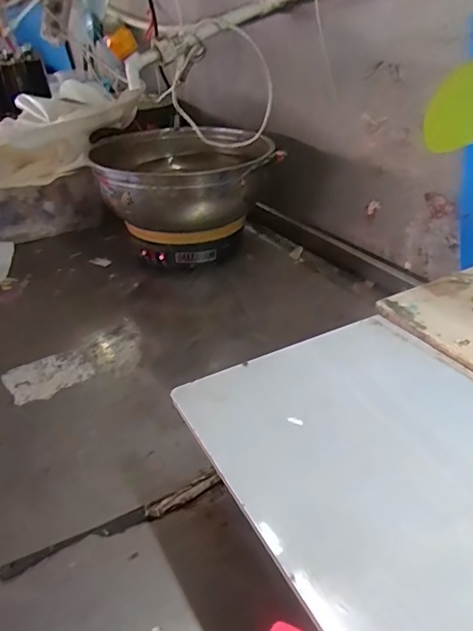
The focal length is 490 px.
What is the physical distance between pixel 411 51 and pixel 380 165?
0.516 ft

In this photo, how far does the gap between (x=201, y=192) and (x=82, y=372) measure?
0.330 metres

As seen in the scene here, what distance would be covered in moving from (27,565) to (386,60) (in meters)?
0.735

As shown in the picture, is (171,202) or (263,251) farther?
(263,251)

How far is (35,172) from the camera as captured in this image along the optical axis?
2.919ft

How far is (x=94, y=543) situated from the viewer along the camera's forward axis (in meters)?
0.440

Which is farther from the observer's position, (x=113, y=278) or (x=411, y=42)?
(x=113, y=278)

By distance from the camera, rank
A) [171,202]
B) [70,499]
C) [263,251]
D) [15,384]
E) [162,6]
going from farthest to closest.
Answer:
[162,6]
[263,251]
[171,202]
[15,384]
[70,499]

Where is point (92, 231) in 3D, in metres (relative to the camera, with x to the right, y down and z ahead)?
(-0.306, -0.179, 1.030)

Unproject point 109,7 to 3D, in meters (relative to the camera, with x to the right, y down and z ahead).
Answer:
(-0.333, -0.806, 1.273)

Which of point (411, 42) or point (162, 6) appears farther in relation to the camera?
point (162, 6)

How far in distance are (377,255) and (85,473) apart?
58.3cm

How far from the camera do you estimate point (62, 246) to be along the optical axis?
0.973 meters

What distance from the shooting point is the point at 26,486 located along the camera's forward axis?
0.502m

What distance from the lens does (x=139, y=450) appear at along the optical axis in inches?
20.92

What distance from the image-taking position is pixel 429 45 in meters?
0.609

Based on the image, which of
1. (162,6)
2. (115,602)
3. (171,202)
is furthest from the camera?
(162,6)

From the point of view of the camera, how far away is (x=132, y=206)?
765 millimetres

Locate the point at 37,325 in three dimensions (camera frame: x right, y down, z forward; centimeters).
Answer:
(-32.2, 1.7, 78.6)

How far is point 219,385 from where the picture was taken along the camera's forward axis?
1.420 feet

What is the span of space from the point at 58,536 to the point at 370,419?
11.80 inches

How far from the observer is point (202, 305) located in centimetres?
79.8
